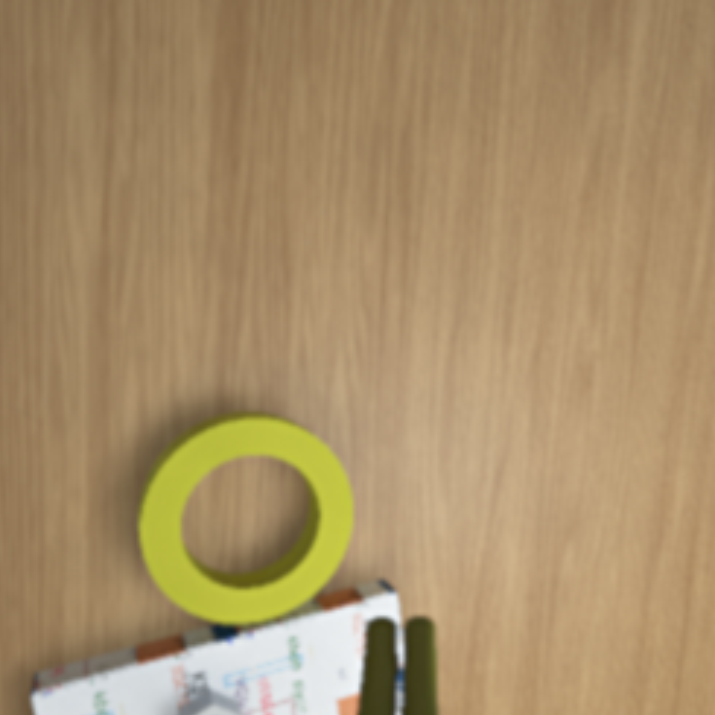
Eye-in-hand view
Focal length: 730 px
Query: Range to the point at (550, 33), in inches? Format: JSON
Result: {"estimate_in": 17.9}
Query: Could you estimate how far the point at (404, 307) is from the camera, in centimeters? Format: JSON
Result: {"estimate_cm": 44.0}
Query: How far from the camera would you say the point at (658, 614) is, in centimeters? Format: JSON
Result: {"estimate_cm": 52.7}
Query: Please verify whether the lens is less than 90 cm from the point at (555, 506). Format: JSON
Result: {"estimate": true}
